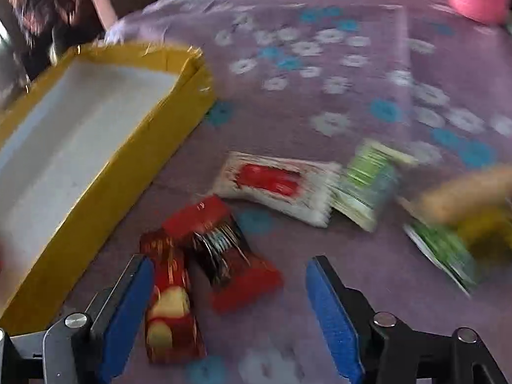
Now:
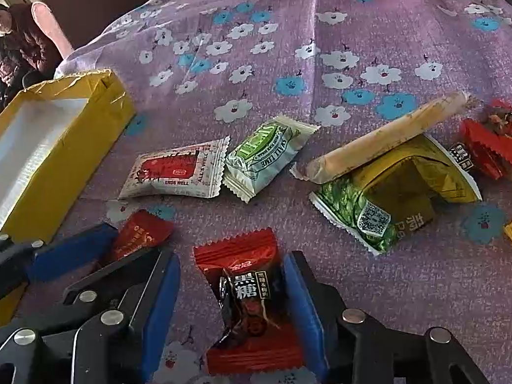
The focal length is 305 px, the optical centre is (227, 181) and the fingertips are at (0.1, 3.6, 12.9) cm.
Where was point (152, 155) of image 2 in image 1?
[251, 159]
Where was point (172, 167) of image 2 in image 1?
[275, 180]
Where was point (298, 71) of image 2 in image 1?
[392, 97]
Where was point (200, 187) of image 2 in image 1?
[307, 211]
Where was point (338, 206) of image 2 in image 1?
[438, 247]
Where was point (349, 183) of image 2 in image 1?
[453, 231]
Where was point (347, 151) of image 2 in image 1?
[457, 203]
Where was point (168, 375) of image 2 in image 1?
[263, 382]
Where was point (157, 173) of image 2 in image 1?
[258, 182]
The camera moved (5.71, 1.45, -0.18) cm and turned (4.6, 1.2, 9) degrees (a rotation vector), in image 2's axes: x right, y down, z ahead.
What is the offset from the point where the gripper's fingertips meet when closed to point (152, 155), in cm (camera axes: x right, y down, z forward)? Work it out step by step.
Match in image 1: (251, 159)
Lens distortion: small
Without the rotation = (251, 159) rotated by (-4.6, -1.2, -9) degrees = (243, 180)
Disparity in x = 243 - 152 = 91 px
Pixels from centre = 243 - 227 = 16 px
Depth = (focal length * move right - pixels from centre * move ahead) / disparity = (305 * 5.71 - 16 * (-0.18)) / 91 = (1741.55 - (-2.88)) / 91 = 1744.43 / 91 = 19.2 cm
Right of the camera = (x - centre x) * depth / focal length = (152 - 227) * 19.2 / 305 = -4.7 cm
Down from the camera = (y - centre y) * depth / focal length = (155 - 181) * 19.2 / 305 = -1.6 cm
Offset = (right, down, depth) - fingertips = (-4.7, -1.6, 19.2) - (0.1, 3.6, 12.9) = (-4.8, -5.2, 6.3) cm
Is that point where the fingertips would close? no
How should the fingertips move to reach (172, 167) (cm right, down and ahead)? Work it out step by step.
Match in image 1: (275, 180)
Lens distortion: small
Without the rotation = (275, 180) rotated by (-4.6, -1.2, -9) degrees = (270, 197)
Disparity in x = 270 - 172 = 98 px
Pixels from centre = 270 - 227 = 43 px
Depth = (focal length * move right - pixels from centre * move ahead) / disparity = (305 * 5.71 - 43 * (-0.18)) / 98 = (1741.55 - (-7.74)) / 98 = 1749.29 / 98 = 17.8 cm
Right of the camera = (x - centre x) * depth / focal length = (172 - 227) * 17.8 / 305 = -3.2 cm
Down from the camera = (y - centre y) * depth / focal length = (167 - 181) * 17.8 / 305 = -0.8 cm
Offset = (right, down, depth) - fingertips = (-3.2, -0.8, 17.8) - (0.1, 3.6, 12.9) = (-3.3, -4.4, 4.9) cm
Is that point where the fingertips would close? no
